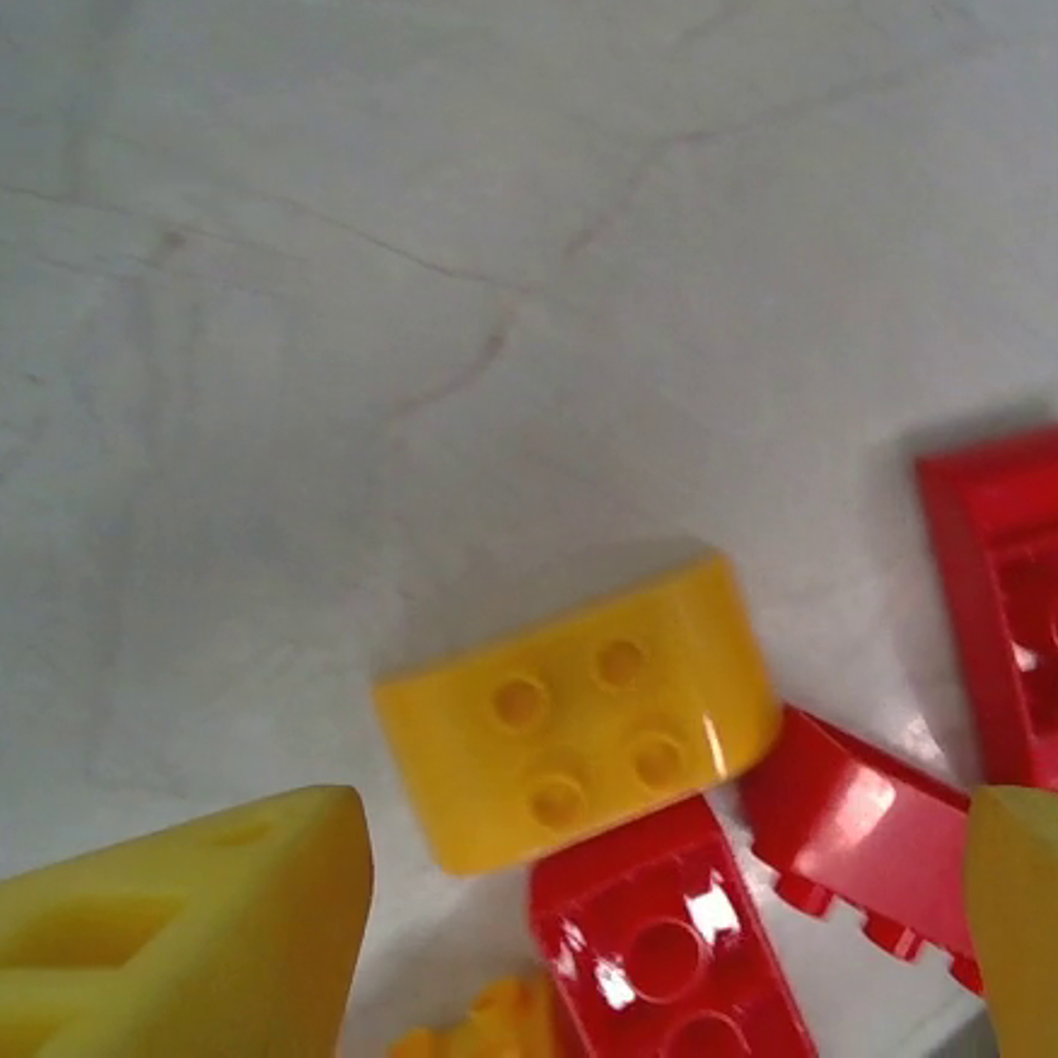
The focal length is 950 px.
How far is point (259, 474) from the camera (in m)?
0.155
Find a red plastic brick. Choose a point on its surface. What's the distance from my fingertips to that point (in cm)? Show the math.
Where the fingertips would meet: at (668, 840), depth: about 9.3 cm
Red plastic brick: at (643, 923), depth: about 14.1 cm
Ahead = object depth - fingertip depth = 14.1 - 9.3 = 4.8 cm
Right of the fingertips: about -0.3 cm
Down from the fingertips: about 3.1 cm
Total distance = sqrt(ahead^2 + right^2 + down^2) = sqrt(4.8^2 + (-0.3)^2 + 3.1^2) = 5.7 cm
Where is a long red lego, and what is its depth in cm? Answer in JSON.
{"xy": [1047, 525], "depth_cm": 15.2}
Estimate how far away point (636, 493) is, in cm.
16.3
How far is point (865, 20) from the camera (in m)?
0.169
